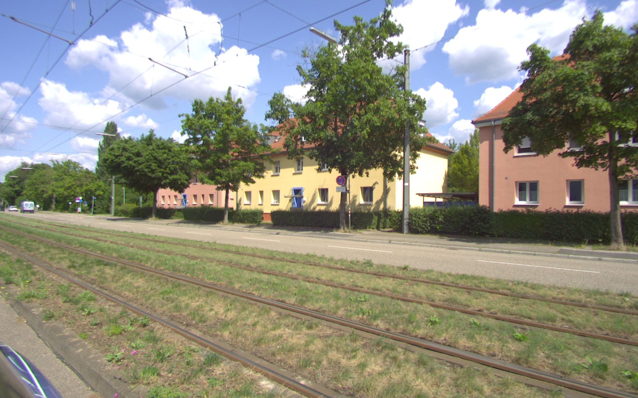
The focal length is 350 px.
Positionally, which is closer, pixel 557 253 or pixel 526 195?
pixel 557 253

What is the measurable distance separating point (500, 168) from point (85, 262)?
2141 centimetres

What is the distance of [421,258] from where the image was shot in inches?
460

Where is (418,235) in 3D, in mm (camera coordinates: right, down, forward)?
(5768, 2057, 20626)

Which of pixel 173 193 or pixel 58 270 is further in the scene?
pixel 173 193

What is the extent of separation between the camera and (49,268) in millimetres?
8329

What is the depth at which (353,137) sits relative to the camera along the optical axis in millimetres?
19581

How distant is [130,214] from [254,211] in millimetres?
23254

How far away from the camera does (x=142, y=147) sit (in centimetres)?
3931

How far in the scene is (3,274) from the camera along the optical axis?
663 cm

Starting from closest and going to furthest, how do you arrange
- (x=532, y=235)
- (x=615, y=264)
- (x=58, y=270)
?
(x=58, y=270)
(x=615, y=264)
(x=532, y=235)

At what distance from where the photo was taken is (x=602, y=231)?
15.3 meters

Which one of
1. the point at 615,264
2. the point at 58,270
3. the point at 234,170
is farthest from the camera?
the point at 234,170

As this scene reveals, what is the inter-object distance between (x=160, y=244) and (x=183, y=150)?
17.9m

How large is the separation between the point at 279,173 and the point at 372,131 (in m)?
15.6

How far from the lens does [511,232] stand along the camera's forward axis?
1757 cm

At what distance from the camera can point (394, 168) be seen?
71.8 feet

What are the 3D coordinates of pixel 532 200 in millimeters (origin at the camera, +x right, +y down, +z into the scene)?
(12429, 106, 20893)

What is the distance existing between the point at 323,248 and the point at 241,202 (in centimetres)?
2539

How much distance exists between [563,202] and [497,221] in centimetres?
489

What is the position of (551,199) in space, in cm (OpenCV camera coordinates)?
(1287, 2, 1992)

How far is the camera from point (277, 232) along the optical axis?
83.5ft

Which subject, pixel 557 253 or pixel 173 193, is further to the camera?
pixel 173 193
